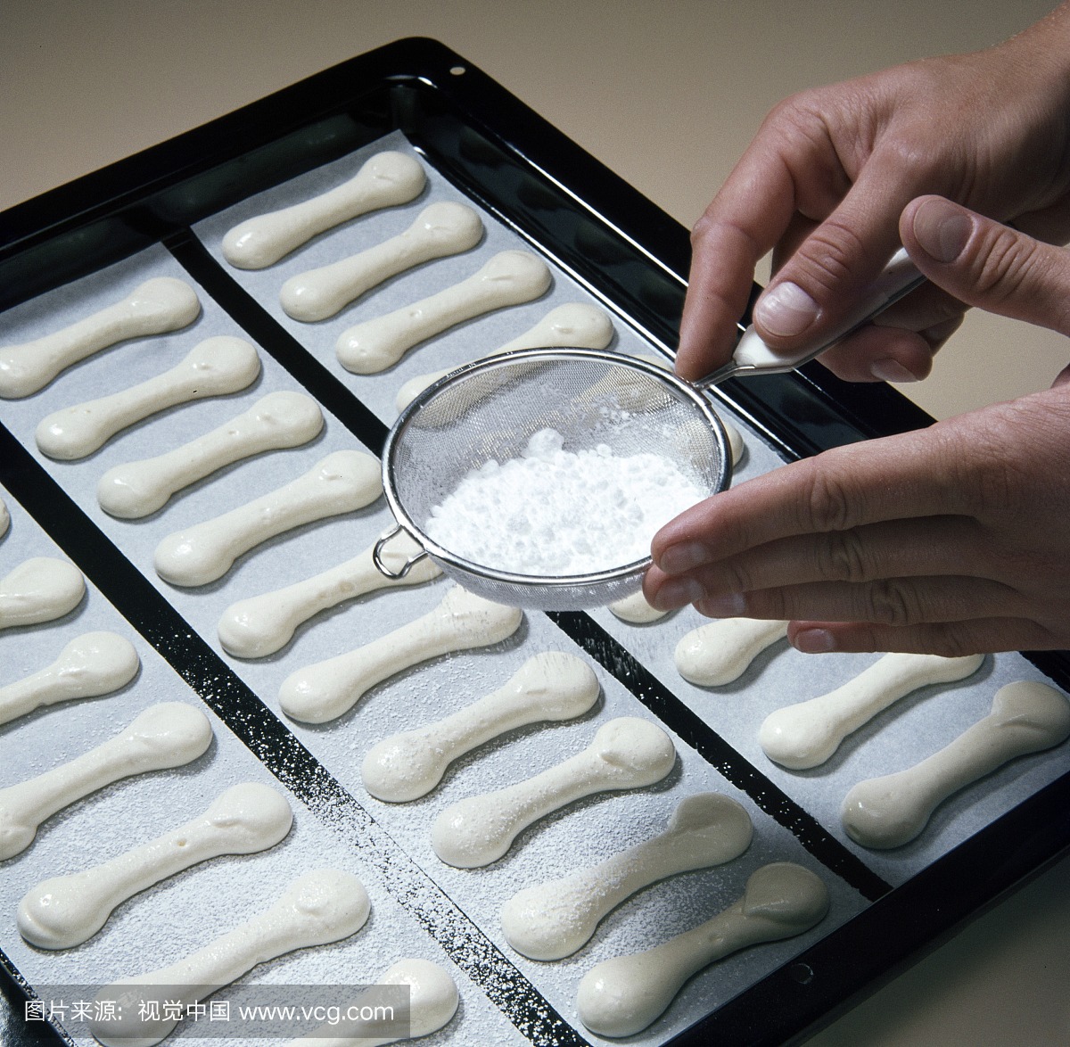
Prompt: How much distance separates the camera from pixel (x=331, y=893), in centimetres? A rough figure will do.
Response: 54

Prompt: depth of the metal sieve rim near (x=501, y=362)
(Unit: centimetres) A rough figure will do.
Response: 59

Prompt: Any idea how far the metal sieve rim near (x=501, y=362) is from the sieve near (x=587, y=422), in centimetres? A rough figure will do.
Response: 3

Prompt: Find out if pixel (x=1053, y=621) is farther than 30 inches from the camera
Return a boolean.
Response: false

